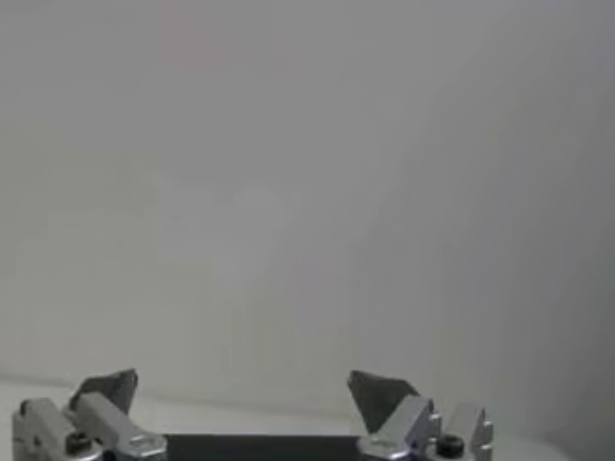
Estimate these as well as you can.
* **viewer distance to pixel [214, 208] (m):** 0.565
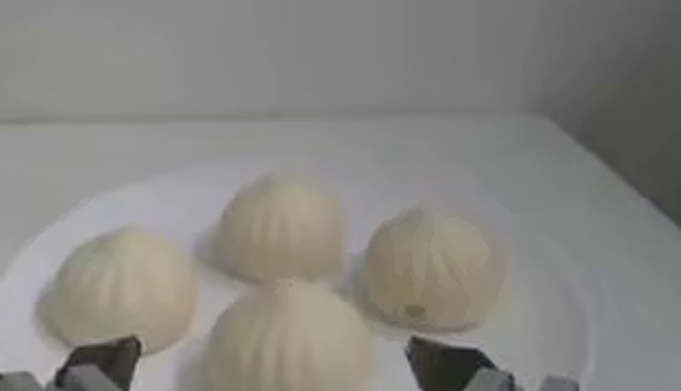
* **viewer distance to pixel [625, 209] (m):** 0.572
